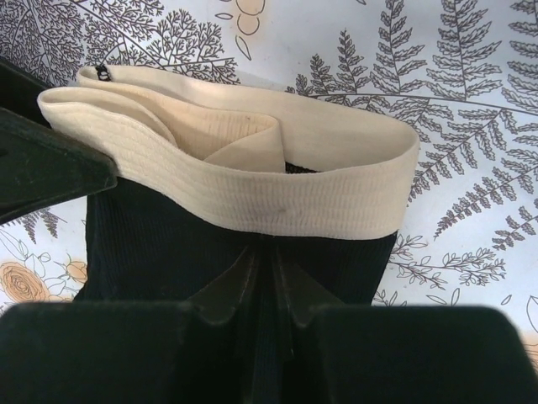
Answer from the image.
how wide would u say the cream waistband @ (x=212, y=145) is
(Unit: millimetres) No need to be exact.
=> 52 mm
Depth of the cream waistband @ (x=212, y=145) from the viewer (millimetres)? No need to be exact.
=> 131 mm
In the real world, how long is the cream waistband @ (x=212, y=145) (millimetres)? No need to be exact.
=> 134 mm
